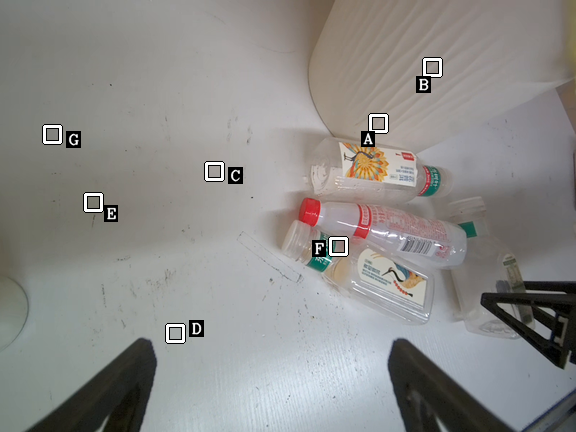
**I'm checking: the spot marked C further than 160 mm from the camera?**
yes

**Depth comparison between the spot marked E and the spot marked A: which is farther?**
My answer is the spot marked A.

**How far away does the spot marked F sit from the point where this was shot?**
Roughly 261 mm from the viewpoint.

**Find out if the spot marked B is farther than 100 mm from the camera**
yes

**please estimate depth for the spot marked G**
Its depth is about 222 mm.

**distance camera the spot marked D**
I'd estimate 226 mm.

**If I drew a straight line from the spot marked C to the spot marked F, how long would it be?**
Roughly 159 mm in a straight line.

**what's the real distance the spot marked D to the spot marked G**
About 220 mm apart.

